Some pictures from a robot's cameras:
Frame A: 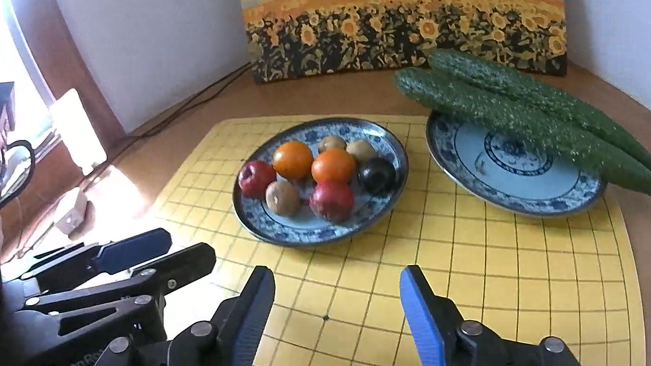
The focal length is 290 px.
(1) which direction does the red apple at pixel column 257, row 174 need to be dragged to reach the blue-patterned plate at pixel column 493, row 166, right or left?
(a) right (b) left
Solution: (a) right
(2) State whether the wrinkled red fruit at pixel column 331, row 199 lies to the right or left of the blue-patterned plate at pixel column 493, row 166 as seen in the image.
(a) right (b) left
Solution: (b) left
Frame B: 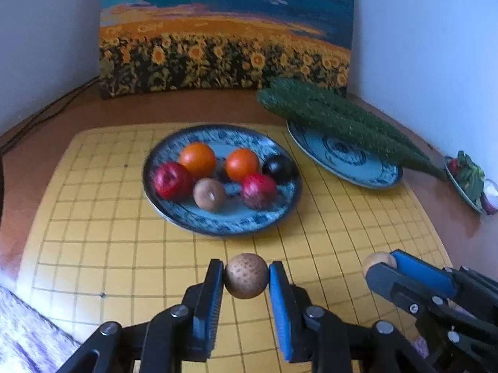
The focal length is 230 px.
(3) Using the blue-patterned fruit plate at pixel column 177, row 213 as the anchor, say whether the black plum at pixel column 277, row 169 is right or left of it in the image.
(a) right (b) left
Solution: (a) right
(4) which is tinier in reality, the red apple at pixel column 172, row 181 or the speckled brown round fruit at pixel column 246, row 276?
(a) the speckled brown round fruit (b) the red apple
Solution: (a) the speckled brown round fruit
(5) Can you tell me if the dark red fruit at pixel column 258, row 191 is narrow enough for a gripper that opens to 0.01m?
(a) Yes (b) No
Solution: (b) No
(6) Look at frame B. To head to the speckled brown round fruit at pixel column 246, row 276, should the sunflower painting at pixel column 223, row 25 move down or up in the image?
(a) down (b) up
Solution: (a) down
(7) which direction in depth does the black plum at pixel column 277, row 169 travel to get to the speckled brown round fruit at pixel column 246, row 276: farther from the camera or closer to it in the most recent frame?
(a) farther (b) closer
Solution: (b) closer
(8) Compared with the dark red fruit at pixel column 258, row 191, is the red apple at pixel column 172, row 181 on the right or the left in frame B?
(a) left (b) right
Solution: (a) left
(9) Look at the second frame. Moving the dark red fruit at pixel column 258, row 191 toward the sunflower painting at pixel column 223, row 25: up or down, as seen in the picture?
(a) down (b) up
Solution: (b) up
